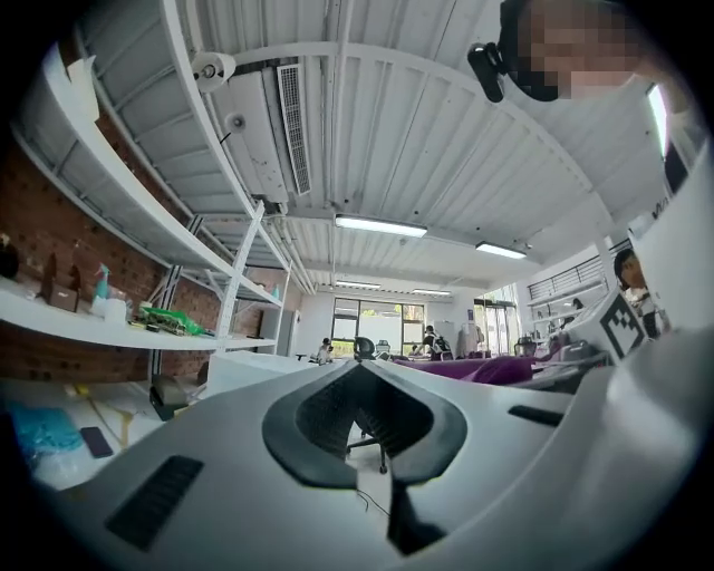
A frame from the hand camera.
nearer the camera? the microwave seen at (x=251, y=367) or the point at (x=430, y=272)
Between the microwave seen at (x=251, y=367) and the point at (x=430, y=272), the one closer to the camera is the microwave seen at (x=251, y=367).

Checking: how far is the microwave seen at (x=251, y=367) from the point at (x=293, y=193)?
The distance separating the microwave seen at (x=251, y=367) and the point at (x=293, y=193) is roughly 222.5 centimeters.

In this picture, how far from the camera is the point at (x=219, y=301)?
The estimated depth of the point at (x=219, y=301) from the camera is 153.7 centimeters.

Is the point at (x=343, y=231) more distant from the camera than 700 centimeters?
no

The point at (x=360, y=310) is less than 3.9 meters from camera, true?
no

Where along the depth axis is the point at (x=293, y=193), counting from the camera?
The range from the camera to the point at (x=293, y=193) is 208.9 centimeters.

